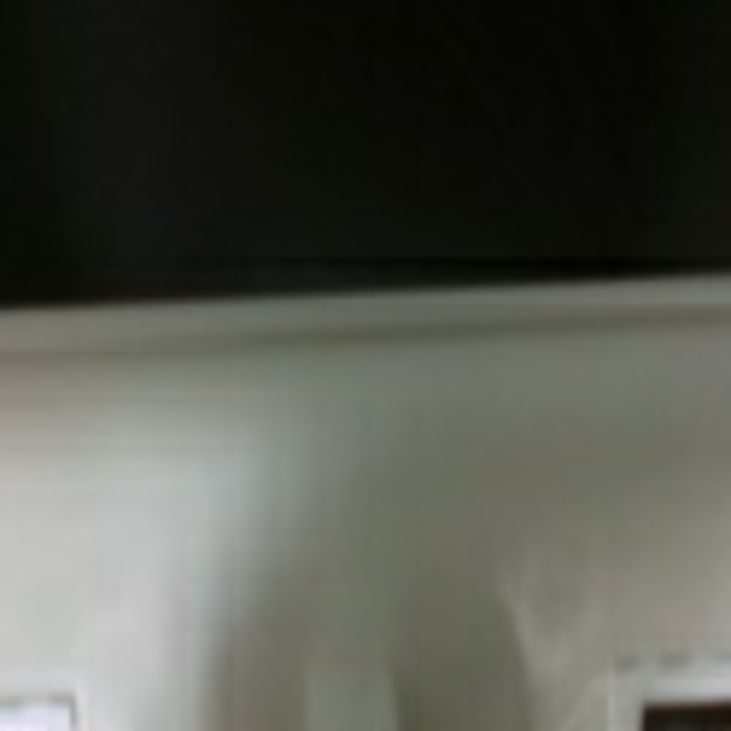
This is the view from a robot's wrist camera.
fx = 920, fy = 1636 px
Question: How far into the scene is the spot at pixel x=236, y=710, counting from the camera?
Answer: I'd estimate 7.6 cm.

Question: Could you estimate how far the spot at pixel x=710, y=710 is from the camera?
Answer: Roughly 8.1 cm.

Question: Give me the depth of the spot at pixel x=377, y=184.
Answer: I'd estimate 13.5 cm.

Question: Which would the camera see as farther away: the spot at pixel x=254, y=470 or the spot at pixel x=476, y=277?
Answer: It would be the spot at pixel x=476, y=277.

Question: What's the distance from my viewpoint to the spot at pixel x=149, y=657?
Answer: About 7.5 cm.

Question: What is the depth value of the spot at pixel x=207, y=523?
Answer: Roughly 7.3 cm.

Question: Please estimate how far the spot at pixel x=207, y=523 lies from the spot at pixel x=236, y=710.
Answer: Estimated: 1.0 cm.

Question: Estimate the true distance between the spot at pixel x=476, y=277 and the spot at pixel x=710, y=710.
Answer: Roughly 6.3 cm in a straight line.

